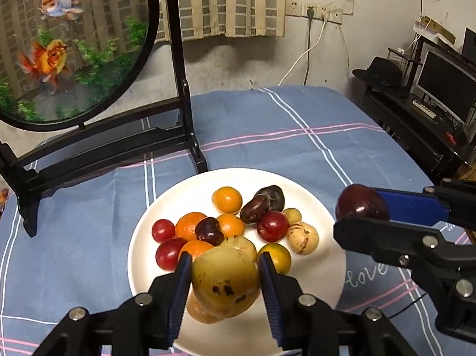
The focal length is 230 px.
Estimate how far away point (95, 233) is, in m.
0.291
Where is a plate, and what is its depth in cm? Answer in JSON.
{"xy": [311, 276], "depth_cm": 24.2}
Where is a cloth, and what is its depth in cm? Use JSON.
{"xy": [77, 224], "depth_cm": 30.3}
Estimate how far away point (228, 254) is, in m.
0.108
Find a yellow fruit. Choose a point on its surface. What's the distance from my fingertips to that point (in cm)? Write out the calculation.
Where the fingertips would meet: pixel (223, 257), depth ≈ 13.1 cm
Yellow fruit: pixel (224, 282), depth ≈ 9.8 cm
Forward = object depth − fingertip depth = 9.8 − 13.1 = -3.3 cm
Right of the fingertips ≈ 0.1 cm
Down from the fingertips ≈ 0.4 cm
Total distance = √(forward² + right² + down²) = √((-3.3)² + 0.1² + 0.4²) = 3.3 cm
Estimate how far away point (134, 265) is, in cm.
23.8
